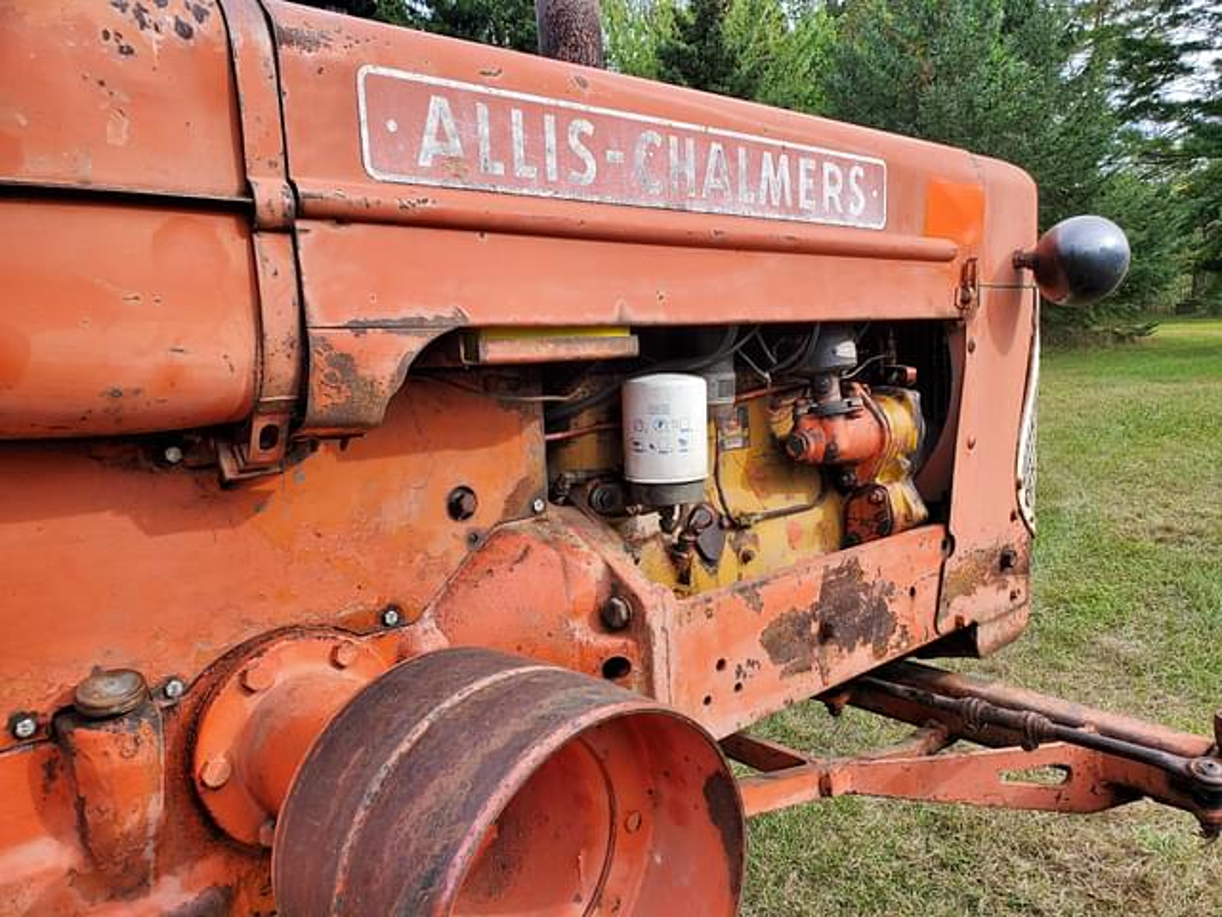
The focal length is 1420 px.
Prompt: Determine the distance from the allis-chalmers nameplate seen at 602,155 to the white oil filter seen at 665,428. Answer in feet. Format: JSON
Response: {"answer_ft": 1.0}

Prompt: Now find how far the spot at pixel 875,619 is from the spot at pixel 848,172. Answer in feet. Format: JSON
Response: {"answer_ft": 1.9}

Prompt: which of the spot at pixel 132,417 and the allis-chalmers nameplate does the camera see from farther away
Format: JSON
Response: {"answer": "allis-chalmers nameplate"}

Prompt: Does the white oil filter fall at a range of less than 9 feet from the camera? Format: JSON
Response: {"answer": true}

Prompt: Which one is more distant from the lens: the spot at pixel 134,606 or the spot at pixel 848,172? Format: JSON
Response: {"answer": "spot at pixel 848,172"}

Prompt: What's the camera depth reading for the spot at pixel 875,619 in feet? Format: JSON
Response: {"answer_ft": 6.1}

